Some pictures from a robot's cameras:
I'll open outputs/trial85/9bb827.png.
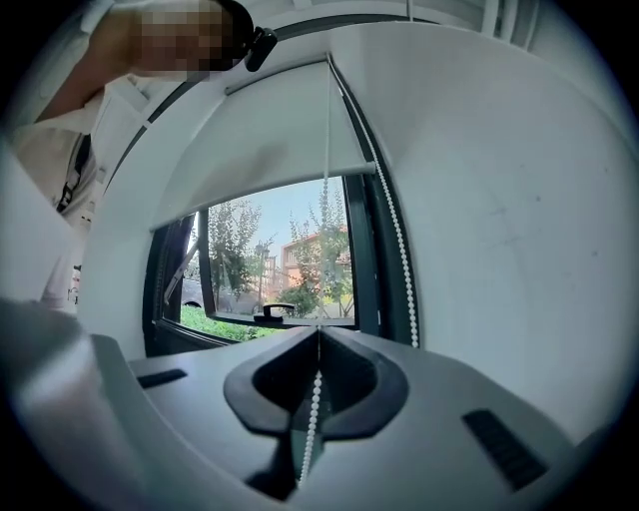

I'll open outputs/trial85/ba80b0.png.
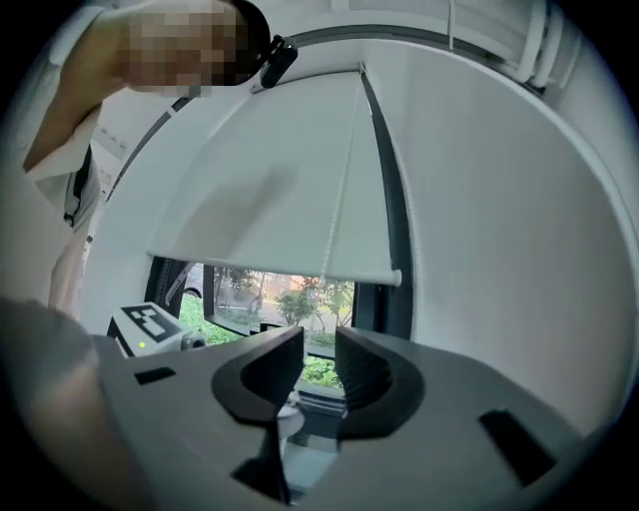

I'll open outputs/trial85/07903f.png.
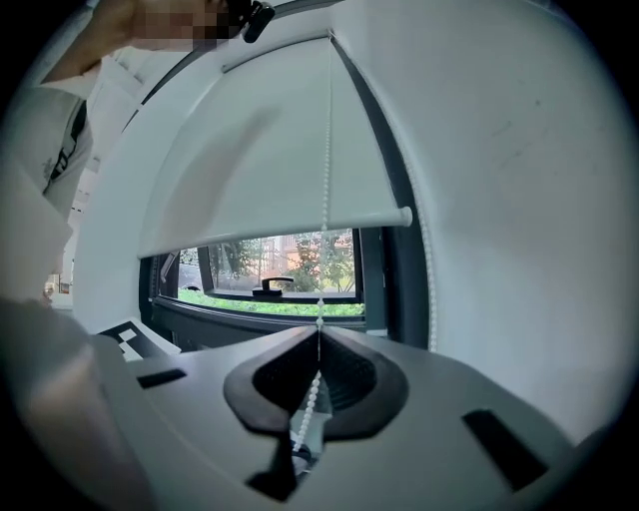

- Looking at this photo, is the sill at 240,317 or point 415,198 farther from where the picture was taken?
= sill at 240,317
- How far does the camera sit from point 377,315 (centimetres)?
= 20.7
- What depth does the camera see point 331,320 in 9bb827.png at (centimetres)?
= 46.2
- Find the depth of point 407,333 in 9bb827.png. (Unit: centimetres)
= 17.4
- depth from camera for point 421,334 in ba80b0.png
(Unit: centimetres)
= 15.3
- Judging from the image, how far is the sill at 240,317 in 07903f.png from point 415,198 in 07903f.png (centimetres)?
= 36.4
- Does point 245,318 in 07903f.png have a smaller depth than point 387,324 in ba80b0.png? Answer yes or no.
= No
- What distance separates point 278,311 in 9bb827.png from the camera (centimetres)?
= 51.0
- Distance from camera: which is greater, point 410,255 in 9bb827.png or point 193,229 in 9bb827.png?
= point 193,229 in 9bb827.png
